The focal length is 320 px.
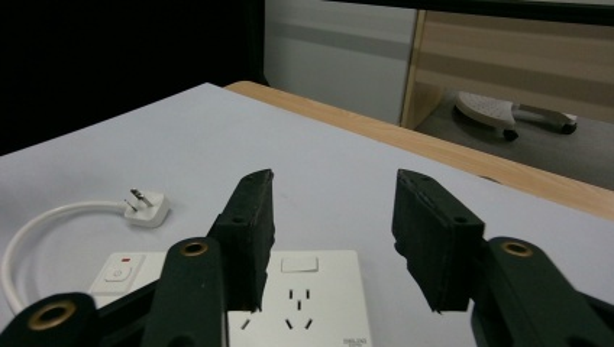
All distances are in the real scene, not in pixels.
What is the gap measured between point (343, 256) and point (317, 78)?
154.7 centimetres

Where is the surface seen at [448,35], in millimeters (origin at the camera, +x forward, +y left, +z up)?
(1284, -581, 567)

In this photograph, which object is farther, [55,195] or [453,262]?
[55,195]

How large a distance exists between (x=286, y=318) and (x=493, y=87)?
1.398 meters

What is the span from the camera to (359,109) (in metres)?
1.650

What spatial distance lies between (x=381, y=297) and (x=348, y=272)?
0.123 feet

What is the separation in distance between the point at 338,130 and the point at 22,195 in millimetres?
413

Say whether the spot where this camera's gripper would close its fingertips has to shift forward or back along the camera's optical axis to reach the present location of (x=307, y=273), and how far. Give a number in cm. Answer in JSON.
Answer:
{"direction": "forward", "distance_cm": 13.7}

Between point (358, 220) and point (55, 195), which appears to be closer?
point (358, 220)

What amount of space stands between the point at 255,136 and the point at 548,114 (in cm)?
191.9

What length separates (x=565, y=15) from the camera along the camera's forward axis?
0.860 meters

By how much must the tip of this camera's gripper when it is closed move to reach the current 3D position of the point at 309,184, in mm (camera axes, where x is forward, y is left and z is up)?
(267, 6, -7)

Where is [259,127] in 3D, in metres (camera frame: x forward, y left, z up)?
(0.497, 0.073, 0.071)

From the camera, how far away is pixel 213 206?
35.3 centimetres

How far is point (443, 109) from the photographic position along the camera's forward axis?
192.5 centimetres

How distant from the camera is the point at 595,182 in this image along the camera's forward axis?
133.3 centimetres

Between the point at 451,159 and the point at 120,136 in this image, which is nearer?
the point at 451,159

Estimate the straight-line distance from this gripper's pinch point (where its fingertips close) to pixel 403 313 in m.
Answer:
0.183

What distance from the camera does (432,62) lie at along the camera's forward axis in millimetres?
1370

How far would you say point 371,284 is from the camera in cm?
26.8

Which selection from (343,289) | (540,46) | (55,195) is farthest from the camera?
(540,46)

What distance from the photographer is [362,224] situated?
0.325 metres

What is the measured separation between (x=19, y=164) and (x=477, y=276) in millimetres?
558

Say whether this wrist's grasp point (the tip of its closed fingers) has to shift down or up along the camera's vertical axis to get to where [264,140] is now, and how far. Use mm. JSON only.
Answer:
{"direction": "up", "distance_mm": 54}

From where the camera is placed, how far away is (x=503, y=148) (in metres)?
1.561

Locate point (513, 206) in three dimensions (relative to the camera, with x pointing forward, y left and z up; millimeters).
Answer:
(342, -226, -36)

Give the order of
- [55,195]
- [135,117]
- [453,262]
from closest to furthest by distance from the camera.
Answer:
[453,262]
[55,195]
[135,117]
